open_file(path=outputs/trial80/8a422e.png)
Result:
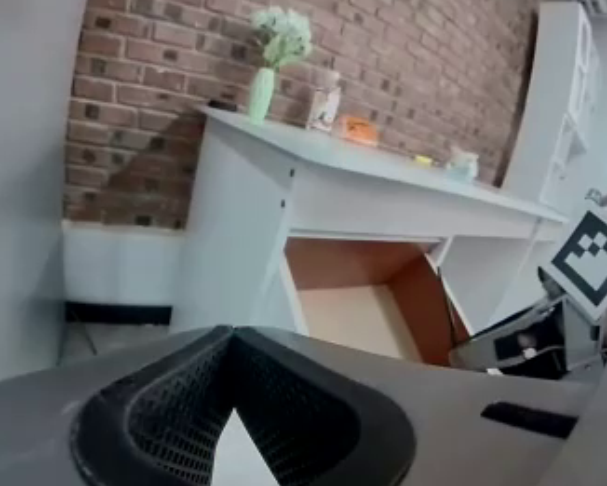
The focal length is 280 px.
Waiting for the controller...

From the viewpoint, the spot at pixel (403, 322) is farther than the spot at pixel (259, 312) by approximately 17.9 centimetres.
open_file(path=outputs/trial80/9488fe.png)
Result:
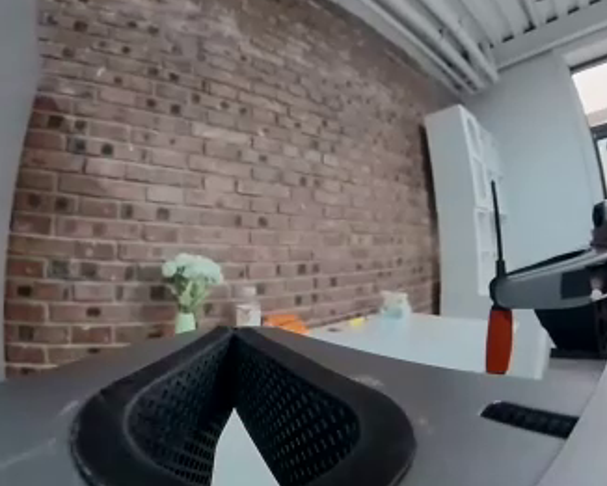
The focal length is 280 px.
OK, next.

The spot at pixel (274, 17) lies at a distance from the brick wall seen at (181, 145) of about 84.0 centimetres.
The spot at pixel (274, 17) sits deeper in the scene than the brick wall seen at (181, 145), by 27.7 centimetres.
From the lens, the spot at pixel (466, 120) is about 168.4 centimetres away.
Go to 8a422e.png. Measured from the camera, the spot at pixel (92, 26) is 41.4 centimetres away.
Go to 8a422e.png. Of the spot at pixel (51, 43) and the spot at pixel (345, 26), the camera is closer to the spot at pixel (51, 43).
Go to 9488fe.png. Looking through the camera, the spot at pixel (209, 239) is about 85.2 centimetres away.
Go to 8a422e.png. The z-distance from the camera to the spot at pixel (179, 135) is 66.7 centimetres.
